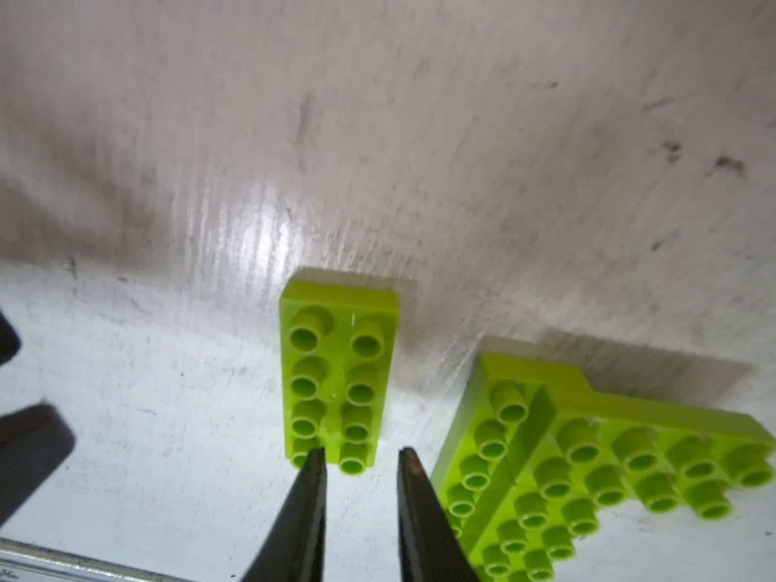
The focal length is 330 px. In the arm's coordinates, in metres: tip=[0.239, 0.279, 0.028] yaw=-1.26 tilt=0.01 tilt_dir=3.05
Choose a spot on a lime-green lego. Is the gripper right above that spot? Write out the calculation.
Lime-green lego: pixel (335, 322)
Going straight down, the gripper lands at: (363, 444)
Gap right in the image ≈ -0.008 m
Gap up in the image ≈ 0.040 m
Image right, in the arm's axes = (cos(yaw), sin(yaw)) = (cos(-1.26), sin(-1.26)) = (0.306, -0.952)
Image up, in the arm's axes = (-sin(yaw), cos(yaw)) = (0.952, 0.306)
Move = gap right * image right + gap up * image up = -0.008 * (0.306, -0.952) + 0.040 * (0.952, 0.306) = (0.036, 0.020) m
New position = tip + move = (0.239, 0.279) + (0.036, 0.020) = (0.275, 0.299) m
Length of the move = sqrt(0.036^2 + 0.020^2) = 0.041 m
Lined up (within 0.02 m)? 0.041 >= 0.02, so no
